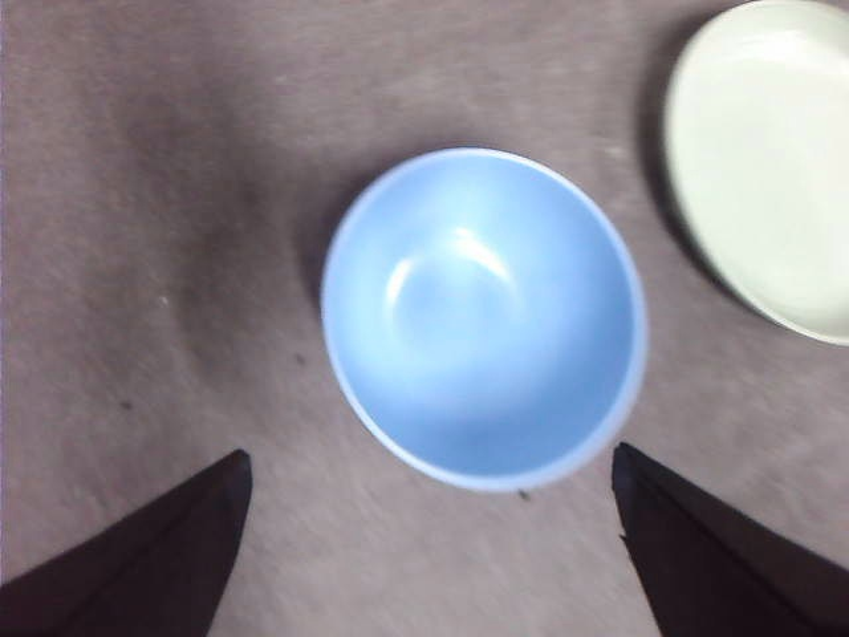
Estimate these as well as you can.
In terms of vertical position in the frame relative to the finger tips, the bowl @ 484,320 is further up.
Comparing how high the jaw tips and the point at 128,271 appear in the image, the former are lower.
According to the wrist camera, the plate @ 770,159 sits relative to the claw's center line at 0.034 m up.
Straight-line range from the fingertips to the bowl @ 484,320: 0.175 m.
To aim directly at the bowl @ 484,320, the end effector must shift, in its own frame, down.
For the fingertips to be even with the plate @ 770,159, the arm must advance 0.258 m.
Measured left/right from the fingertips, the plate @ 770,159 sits 0.194 m right.
